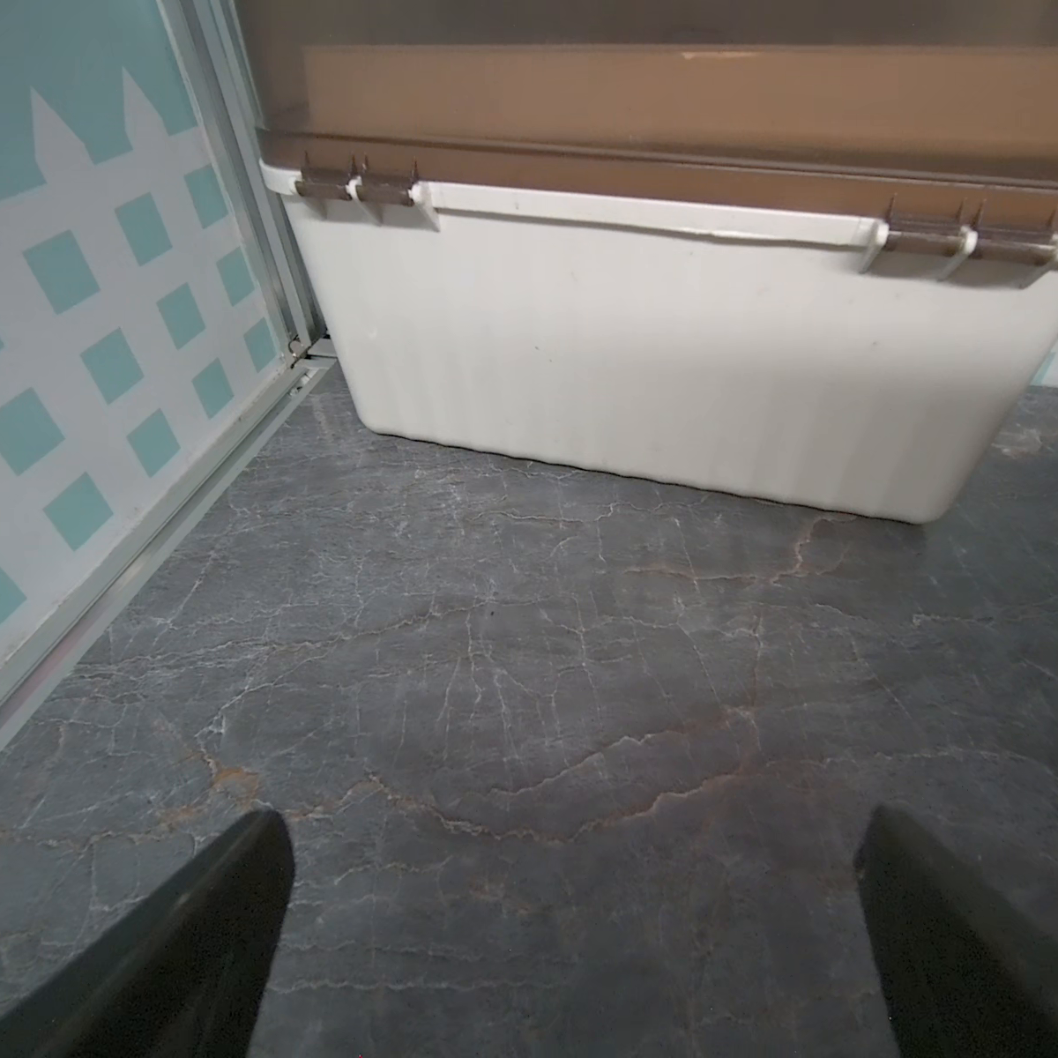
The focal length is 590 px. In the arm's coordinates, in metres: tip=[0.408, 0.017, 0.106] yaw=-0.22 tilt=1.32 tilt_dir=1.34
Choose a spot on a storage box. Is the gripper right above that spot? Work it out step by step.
Storage box: at (676, 365)
Spot straight below the gripper: (563, 1001)
Offset right in the picture: about 0.046 m
Offset up in the picture: about 0.183 m
Picture right, in the arm's axes = (cos(yaw), sin(yaw)) = (cos(-0.22), sin(-0.22)) = (0.976, -0.218)
Picture up, in the arm's axes = (-sin(yaw), cos(yaw)) = (0.218, 0.976)
Move = offset right * picture right + offset up * picture up = 0.046 * (0.976, -0.218) + 0.183 * (0.218, 0.976) = (0.085, 0.169) m
Goal = tip + move = (0.408, 0.017) + (0.085, 0.169) = (0.493, 0.186) m
Length of the move = sqrt(0.085^2 + 0.169^2) = 0.189 m
Lined up (within 0.02 m)? 0.189 >= 0.02, so no
